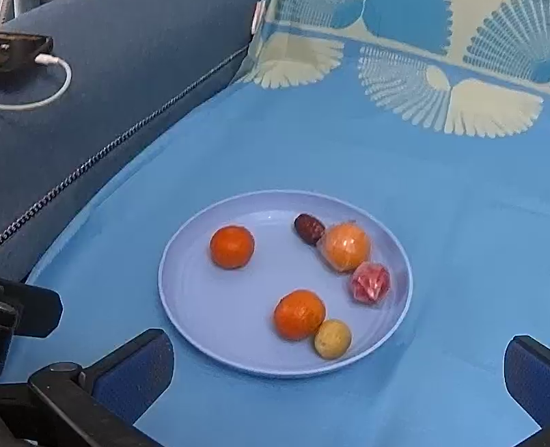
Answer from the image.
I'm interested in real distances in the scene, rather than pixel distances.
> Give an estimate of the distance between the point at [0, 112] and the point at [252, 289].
Approximately 0.255 m.
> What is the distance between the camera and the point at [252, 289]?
It's roughly 0.403 m from the lens.
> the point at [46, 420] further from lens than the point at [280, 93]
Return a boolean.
False
